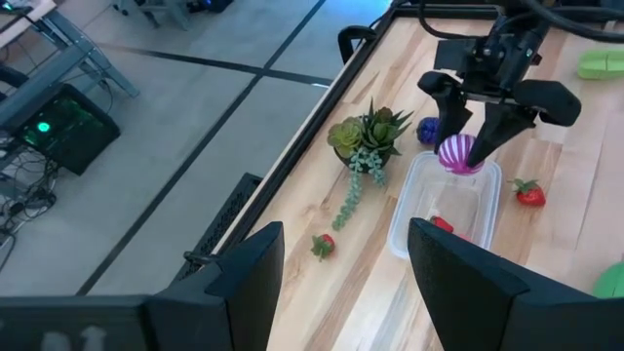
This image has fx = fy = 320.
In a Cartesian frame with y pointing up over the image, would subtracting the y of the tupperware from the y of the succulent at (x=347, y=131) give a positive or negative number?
Positive.
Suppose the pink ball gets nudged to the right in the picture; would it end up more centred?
No.
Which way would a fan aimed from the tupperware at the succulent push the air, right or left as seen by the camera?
Left.
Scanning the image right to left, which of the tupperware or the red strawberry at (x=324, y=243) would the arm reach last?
The red strawberry.
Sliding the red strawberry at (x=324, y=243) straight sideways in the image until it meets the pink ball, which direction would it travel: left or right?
Right.
